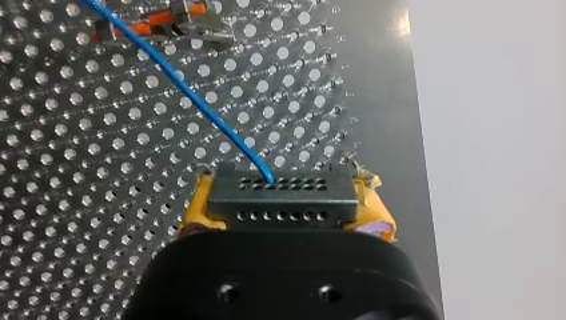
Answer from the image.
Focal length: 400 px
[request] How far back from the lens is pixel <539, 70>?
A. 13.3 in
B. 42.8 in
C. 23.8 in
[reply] A
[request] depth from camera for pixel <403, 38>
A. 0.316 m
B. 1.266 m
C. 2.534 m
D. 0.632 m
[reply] A
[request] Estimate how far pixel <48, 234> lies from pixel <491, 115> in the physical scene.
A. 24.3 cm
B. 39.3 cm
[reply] B
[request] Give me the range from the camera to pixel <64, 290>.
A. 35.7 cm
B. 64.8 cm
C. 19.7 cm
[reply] A
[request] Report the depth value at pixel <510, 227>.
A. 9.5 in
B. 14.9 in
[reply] B
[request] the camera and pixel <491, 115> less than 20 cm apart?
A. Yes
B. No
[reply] B
